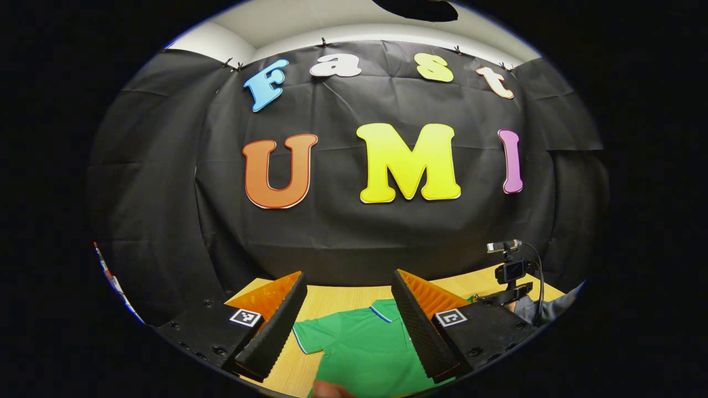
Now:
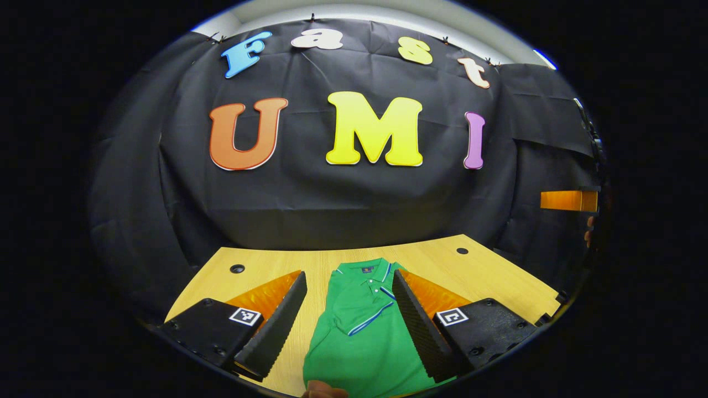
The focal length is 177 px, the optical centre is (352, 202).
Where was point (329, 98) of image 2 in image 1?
[358, 132]
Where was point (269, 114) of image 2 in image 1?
[300, 152]
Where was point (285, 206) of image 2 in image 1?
[320, 244]
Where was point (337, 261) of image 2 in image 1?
[371, 298]
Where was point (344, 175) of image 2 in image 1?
[379, 213]
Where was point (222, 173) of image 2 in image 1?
[258, 210]
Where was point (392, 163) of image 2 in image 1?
[430, 198]
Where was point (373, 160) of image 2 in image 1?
[408, 196]
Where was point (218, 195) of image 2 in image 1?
[253, 230]
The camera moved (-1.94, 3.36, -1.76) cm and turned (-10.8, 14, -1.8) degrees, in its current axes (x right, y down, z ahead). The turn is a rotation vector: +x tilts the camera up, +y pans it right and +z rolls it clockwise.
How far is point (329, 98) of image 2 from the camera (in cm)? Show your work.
In image 1: (358, 132)
Lens distortion: too large to triangulate
Depth by eye ≈ 49.8 cm
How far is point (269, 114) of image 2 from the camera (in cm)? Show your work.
In image 1: (300, 152)
Lens distortion: too large to triangulate
Depth by eye ≈ 48.3 cm
